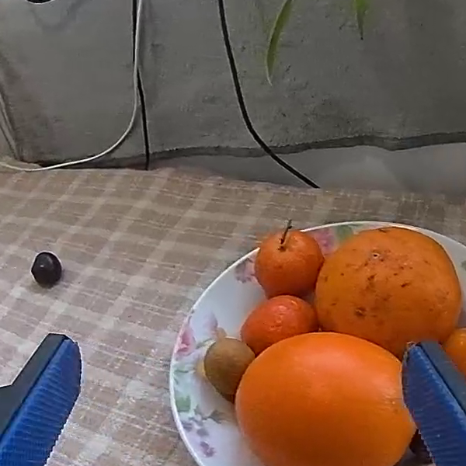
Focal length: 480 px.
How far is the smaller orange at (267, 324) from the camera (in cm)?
24.0
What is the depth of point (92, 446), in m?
0.23
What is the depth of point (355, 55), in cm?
31.9
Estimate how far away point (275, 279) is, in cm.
24.9
